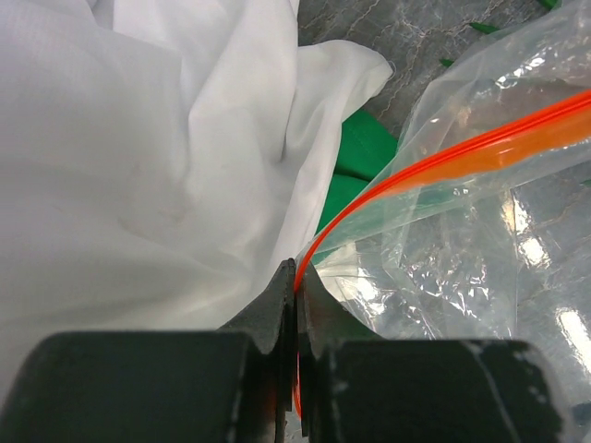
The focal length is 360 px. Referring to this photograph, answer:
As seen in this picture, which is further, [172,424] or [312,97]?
[312,97]

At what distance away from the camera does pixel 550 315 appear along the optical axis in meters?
0.284

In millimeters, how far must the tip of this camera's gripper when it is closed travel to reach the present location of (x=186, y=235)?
85

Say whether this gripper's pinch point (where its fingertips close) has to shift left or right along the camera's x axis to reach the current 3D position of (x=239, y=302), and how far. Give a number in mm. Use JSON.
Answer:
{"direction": "left", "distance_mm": 34}

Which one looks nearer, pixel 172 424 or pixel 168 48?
pixel 172 424

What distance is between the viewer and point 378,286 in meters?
0.297

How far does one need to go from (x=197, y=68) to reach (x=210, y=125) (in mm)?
38

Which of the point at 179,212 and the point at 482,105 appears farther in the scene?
the point at 482,105

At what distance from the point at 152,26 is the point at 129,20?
0.013 metres

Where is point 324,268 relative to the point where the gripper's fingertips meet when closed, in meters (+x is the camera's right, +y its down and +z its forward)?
(0.021, 0.018, 0.146)

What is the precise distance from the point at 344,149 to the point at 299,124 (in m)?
0.040

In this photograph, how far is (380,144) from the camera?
0.814ft

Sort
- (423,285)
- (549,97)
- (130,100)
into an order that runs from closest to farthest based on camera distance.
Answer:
(130,100)
(549,97)
(423,285)

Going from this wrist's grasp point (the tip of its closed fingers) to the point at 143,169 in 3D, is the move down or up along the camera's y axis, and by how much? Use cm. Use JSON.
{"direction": "up", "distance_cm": 4.8}

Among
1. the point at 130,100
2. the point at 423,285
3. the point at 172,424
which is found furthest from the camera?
the point at 423,285

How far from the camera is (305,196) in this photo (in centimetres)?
19.3

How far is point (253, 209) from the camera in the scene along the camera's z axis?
0.705 ft

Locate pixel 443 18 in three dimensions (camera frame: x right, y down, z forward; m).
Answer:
(0.093, -0.133, 0.234)

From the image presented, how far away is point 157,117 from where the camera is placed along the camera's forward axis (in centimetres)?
20.3

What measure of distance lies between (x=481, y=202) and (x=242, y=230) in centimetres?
17.7

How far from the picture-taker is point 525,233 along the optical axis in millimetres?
268

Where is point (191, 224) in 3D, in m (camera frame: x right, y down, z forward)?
(-0.062, 0.001, 0.206)

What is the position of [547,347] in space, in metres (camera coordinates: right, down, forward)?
(0.202, 0.102, 0.293)

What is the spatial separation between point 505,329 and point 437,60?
0.706 feet

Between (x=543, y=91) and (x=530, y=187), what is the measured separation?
0.065 meters

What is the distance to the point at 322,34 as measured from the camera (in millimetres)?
249

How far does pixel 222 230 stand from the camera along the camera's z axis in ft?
0.690
